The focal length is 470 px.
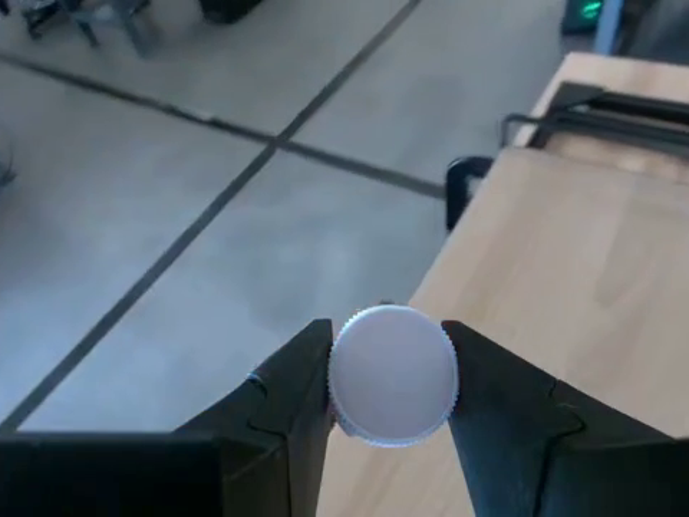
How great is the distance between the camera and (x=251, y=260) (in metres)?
1.765

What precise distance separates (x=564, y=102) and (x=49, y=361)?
71.99 inches

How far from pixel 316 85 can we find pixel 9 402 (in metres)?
1.878

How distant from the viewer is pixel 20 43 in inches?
132.61

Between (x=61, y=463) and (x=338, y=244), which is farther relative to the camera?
(x=338, y=244)

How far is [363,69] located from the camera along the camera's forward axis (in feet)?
7.789

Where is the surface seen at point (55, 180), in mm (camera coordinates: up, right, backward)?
(394, -1454, -2347)

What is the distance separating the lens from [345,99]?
7.380 ft

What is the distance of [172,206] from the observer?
2.047 m

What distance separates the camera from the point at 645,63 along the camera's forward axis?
694 mm

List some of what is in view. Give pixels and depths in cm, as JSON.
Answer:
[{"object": "white cap", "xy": [392, 375], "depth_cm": 8.8}]

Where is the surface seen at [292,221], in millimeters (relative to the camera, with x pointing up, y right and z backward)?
(144, -206, -1842)

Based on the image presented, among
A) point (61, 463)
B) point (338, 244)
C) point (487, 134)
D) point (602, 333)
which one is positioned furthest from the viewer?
point (487, 134)

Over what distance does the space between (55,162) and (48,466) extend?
2880 mm

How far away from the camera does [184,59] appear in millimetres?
2806

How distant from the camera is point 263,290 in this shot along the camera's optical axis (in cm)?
166.9

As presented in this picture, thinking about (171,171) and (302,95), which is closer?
(171,171)

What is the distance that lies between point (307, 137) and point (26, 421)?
5.025 ft
